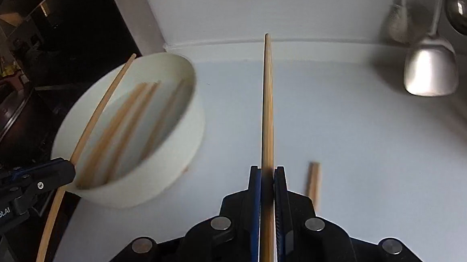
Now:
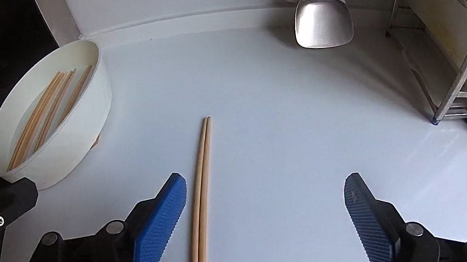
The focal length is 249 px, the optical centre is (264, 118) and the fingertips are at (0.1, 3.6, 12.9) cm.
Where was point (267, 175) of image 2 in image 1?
[370, 229]
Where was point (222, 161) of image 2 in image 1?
[329, 212]
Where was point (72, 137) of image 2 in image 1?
[166, 159]
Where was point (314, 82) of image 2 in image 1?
[419, 133]
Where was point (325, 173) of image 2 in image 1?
[420, 229]
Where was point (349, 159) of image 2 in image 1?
[443, 217]
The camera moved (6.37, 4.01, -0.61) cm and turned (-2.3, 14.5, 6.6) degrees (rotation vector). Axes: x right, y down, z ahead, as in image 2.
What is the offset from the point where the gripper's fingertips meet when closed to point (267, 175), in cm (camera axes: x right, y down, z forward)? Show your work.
Match in image 1: (370, 229)
Lens distortion: too large to triangulate
Depth ≈ 26.0 cm
Right of the camera ≈ 0.2 cm
Down from the camera ≈ 6.1 cm
Offset = (right, down, depth) − fingertips = (0.2, 6.1, 26.0) − (0.1, 3.6, 12.9) = (0.1, 2.5, 13.1) cm
Is that point where the fingertips would close? no
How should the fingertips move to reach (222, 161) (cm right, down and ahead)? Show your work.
Match in image 1: (329, 212)
Lens distortion: too large to triangulate
Depth ≈ 27.4 cm
Right of the camera ≈ -4.7 cm
Down from the camera ≈ 4.9 cm
Offset = (right, down, depth) − fingertips = (-4.7, 4.9, 27.4) − (0.1, 3.6, 12.9) = (-4.8, 1.3, 14.5) cm
Is that point where the fingertips would close? no
